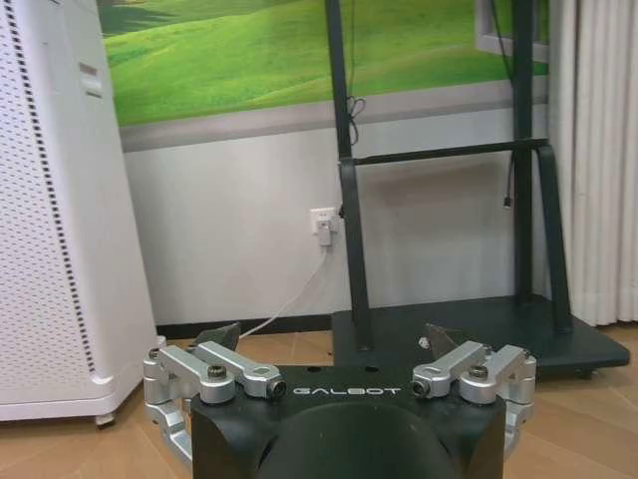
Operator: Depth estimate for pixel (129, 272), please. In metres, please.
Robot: 1.056m
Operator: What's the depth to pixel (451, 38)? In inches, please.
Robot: 46.7in
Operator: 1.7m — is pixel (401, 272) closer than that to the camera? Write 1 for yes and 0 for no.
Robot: 1
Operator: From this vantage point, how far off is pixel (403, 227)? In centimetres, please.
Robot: 131.2cm
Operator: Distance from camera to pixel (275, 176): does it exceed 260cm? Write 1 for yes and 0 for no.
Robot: 0
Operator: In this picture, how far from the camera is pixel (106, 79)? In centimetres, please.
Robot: 102.6cm
